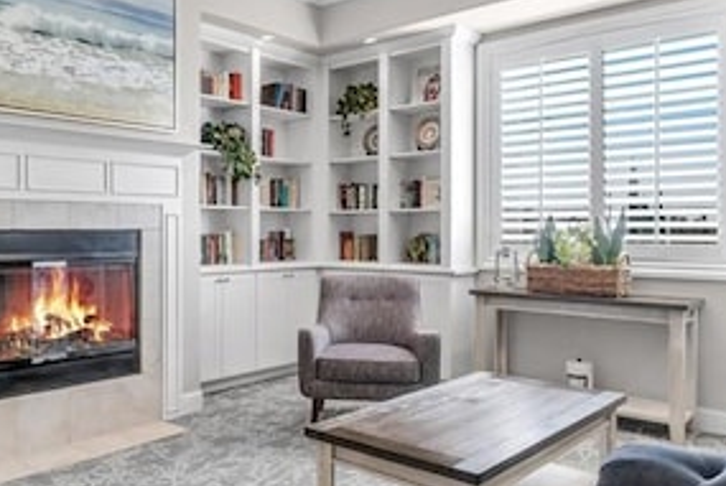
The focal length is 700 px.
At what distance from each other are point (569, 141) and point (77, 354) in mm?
3449

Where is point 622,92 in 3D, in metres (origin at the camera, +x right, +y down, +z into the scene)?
(1.62, -0.97, 4.70)

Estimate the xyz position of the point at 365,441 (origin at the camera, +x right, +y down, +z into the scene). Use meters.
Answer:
(-0.01, 0.67, 2.38)

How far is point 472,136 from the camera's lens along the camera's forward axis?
5315 mm

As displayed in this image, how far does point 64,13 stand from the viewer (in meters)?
3.54

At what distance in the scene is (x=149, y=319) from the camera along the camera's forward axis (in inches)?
162

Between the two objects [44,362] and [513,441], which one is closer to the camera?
[513,441]

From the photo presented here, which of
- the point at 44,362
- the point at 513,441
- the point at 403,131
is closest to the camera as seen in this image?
the point at 513,441

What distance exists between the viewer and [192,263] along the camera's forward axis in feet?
14.7

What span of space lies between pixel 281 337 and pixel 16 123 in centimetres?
271

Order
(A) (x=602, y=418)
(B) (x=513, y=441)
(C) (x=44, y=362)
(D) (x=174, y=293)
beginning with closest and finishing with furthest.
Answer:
1. (B) (x=513, y=441)
2. (A) (x=602, y=418)
3. (C) (x=44, y=362)
4. (D) (x=174, y=293)

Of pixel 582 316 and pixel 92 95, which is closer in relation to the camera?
pixel 92 95

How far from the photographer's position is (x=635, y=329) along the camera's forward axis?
4649 millimetres

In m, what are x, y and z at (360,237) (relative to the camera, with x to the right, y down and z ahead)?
(-0.06, -0.05, 5.76)

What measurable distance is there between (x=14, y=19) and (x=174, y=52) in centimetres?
104

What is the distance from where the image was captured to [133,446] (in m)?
3.66

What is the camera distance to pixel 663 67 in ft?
15.0

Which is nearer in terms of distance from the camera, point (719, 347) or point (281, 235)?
point (719, 347)

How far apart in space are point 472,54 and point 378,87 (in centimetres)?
75

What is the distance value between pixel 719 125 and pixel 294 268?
297 cm

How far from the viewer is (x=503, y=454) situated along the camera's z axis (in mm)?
2299

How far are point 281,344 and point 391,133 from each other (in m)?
1.85

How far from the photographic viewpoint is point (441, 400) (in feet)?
9.68
